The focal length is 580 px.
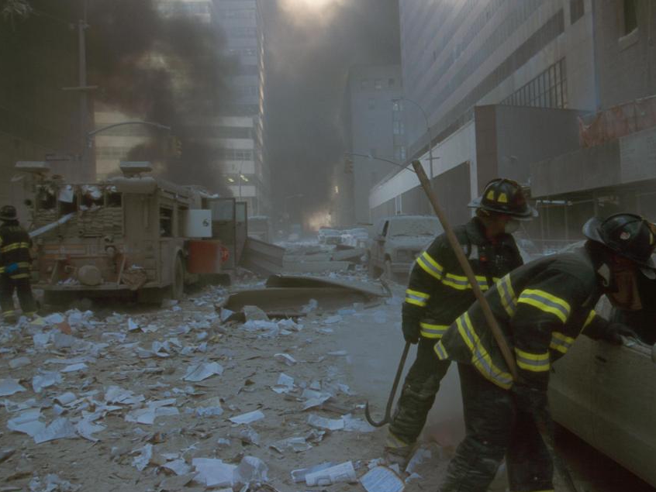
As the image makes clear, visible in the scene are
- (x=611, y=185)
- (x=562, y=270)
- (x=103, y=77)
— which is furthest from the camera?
(x=103, y=77)

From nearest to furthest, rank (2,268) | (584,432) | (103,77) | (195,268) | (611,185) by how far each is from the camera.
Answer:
(584,432) → (2,268) → (195,268) → (611,185) → (103,77)

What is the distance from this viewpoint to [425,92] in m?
69.2

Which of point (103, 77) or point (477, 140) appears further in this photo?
point (477, 140)

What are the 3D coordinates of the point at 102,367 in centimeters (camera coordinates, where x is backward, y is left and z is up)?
(-621, 238, -129)

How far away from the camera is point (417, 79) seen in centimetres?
7435

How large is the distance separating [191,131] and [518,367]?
30.6 m

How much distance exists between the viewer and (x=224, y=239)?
15.5 metres

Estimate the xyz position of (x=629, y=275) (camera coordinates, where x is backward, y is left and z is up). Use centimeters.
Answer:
(-241, -127, -12)

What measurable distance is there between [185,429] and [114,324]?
205 inches

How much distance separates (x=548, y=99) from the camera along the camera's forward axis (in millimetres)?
35212

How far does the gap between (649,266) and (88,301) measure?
9.96 metres

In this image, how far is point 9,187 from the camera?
2332 cm

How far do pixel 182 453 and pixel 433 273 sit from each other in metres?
2.01

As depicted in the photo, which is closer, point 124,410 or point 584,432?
point 584,432

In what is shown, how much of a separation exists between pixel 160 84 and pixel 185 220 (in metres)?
17.7

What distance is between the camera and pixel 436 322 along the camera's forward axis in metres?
3.48

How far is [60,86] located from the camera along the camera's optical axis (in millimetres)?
27670

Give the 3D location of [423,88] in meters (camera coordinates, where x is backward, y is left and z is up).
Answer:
(-69.78, -11.54, 18.92)

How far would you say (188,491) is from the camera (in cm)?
327

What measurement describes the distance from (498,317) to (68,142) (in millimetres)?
30224

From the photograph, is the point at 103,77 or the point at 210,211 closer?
the point at 210,211

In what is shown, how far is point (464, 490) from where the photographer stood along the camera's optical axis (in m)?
2.52
